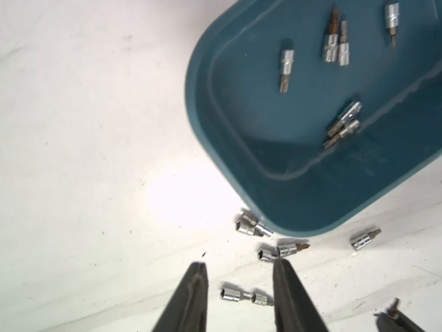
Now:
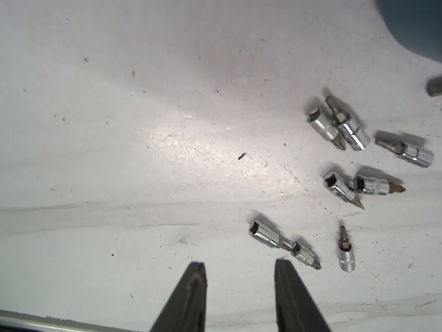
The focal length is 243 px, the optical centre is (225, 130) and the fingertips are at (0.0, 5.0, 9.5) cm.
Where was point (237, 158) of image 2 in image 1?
[201, 256]
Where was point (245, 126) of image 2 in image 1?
[201, 238]
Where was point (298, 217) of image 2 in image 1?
[250, 277]
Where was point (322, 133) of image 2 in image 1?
[245, 233]
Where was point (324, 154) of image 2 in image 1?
[253, 240]
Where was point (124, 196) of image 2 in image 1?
[138, 295]
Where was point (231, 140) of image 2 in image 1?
[195, 248]
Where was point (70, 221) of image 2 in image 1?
[107, 319]
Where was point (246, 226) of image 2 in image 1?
[218, 292]
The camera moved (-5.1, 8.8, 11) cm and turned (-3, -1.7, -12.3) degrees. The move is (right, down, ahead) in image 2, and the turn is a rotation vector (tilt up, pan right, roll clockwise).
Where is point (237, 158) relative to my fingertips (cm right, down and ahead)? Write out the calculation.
Match in image 1: (201, 256)
Lens distortion: small, but non-square pixels can throw off triangulation
Depth by eye ≈ 15.9 cm
Right of the camera ≈ 0.7 cm
Down from the camera ≈ 1.7 cm
Offset = (right, down, depth) - fingertips = (0.7, 1.7, 15.9) - (0.0, 5.0, 9.5) = (0.7, -3.3, 6.4) cm
Between the fingers? no
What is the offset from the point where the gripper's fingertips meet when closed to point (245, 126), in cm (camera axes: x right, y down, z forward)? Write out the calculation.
Match in image 1: (201, 238)
Lens distortion: small, but non-square pixels can throw off triangulation
Depth by eye ≈ 15.0 cm
Right of the camera = (x - centre x) × depth / focal length = (245 - 225) × 15.0 / 243 = 1.2 cm
Down from the camera = (y - centre y) × depth / focal length = (126 - 130) × 15.0 / 243 = -0.2 cm
Offset = (right, down, depth) - fingertips = (1.2, -0.2, 15.0) - (0.0, 5.0, 9.5) = (1.2, -5.2, 5.5) cm
Between the fingers? no
